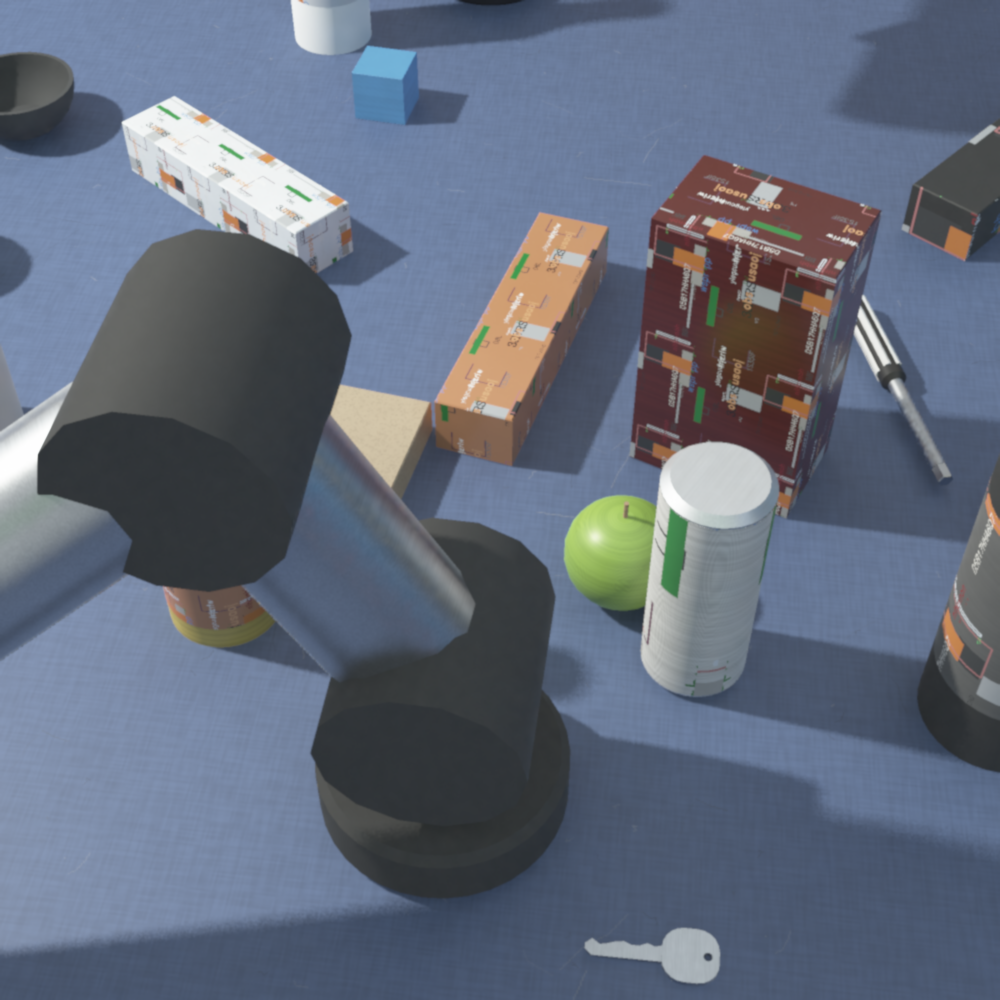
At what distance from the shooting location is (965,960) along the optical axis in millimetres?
650

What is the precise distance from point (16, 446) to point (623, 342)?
0.480 m

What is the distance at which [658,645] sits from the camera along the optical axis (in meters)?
0.726

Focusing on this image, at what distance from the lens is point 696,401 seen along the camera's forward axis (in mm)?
802

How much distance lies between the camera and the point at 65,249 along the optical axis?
0.990 metres

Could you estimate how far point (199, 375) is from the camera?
49.1cm

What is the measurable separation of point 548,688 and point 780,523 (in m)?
0.172

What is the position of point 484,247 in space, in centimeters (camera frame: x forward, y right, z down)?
(99.2, -1.0, -16.8)

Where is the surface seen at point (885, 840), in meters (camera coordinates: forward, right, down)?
(0.690, 0.179, 0.158)

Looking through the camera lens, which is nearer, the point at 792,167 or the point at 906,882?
the point at 906,882

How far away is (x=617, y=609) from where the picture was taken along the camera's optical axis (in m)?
0.767

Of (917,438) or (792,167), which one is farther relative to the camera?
(792,167)

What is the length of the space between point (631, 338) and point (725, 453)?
269 millimetres

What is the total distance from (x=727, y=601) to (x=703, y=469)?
65 mm

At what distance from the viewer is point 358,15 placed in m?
1.143

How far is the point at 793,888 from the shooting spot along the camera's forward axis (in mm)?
673
